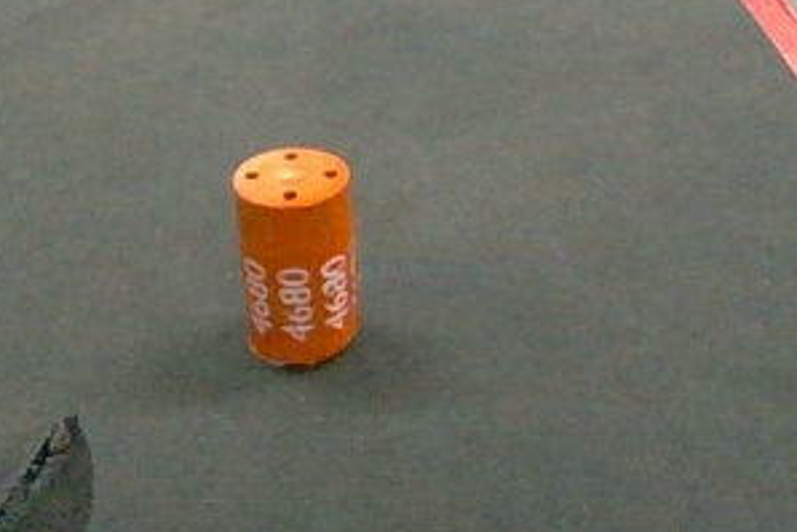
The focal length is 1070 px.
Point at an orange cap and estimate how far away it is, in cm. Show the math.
Location: (295, 255)
Edges: (289, 147), (301, 366)
Size in pixels = √((301 - 289)² + (366 - 147)²) = 219 px
Actual size ≈ 8.6 cm
Distance from the camera = focal length × actual size / size in pixels = 1070 × 8.6 / 219 = 42.0 cm
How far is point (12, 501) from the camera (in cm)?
8.5
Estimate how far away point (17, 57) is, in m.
0.714
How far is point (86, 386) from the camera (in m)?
0.416
